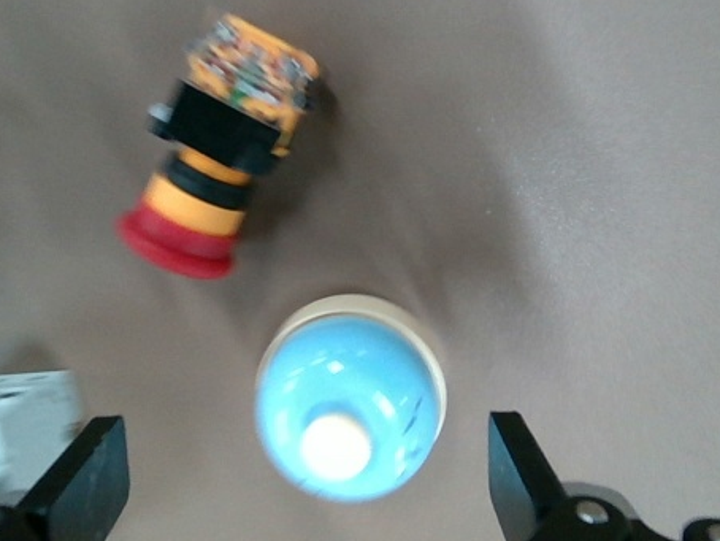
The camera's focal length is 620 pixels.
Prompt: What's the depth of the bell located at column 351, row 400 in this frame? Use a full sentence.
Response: The distance from the camera to the bell located at column 351, row 400 comes out to 0.179m.

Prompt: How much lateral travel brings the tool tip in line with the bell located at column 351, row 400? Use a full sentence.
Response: The horizontal offset in the image from the tool tip to the bell located at column 351, row 400 is 0.012m to the right.

